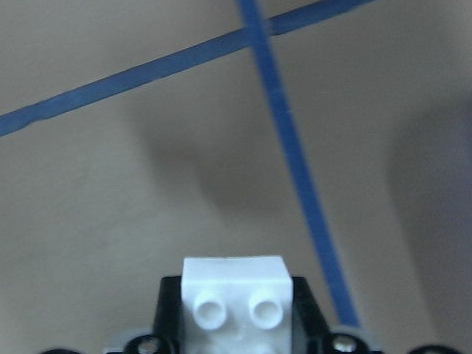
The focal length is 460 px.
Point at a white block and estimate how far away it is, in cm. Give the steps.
Pixel: (238, 299)
Edges: (184, 314), (290, 314)
Span in pixels = 290 - 184 = 106 px
True span: about 3.2 cm
Depth = focal length * true span / span in pixels = 460 * 3.2 / 106 = 13.9 cm
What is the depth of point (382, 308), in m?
0.239
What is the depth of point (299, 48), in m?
0.238
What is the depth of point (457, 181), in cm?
23.8
